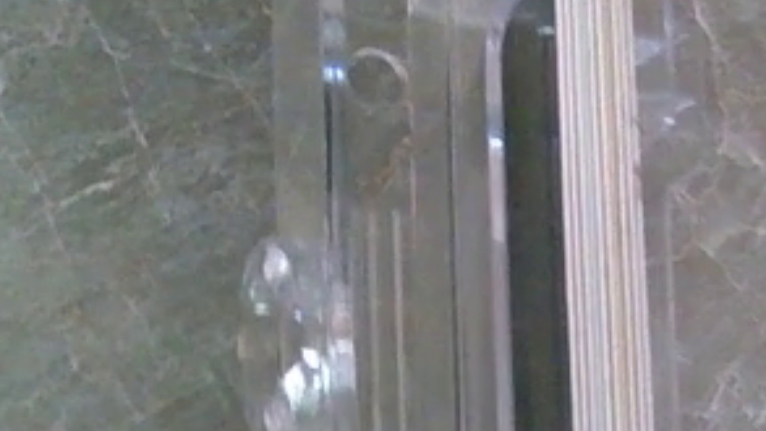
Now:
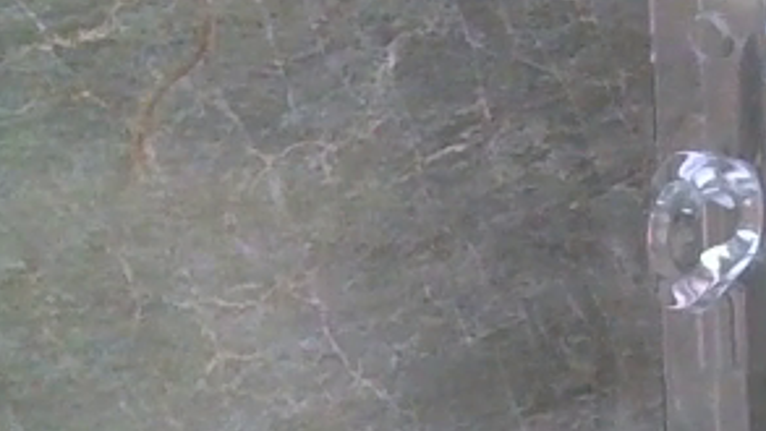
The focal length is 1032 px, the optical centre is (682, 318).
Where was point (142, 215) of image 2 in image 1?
out of view
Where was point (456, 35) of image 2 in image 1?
[89, 46]
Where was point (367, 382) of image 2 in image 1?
out of view
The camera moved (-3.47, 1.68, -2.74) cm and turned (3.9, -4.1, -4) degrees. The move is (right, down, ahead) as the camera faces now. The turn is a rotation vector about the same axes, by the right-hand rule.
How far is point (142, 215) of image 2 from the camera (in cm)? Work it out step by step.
In image 1: out of view, so can't triangulate
Estimated depth ≈ 16.1 cm
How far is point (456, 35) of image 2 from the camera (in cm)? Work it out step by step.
In image 1: (89, 46)
Lens distortion: small
Corrected for the turn = (89, 46) rotated by (-3.9, 4.1, 4) degrees = (209, 92)
Shift in x = 209 - 456 = -247 px
Pixels from centre = 209 - 682 = -473 px
Depth = (focal length * move right - pixels from centre * move ahead) / shift = (1032 * (-3.47) - (-473) * (-2.74)) / (-247) = (-3581.04 - 1296.02) / (-247) = -4877.06 / (-247) = 19.7 cm
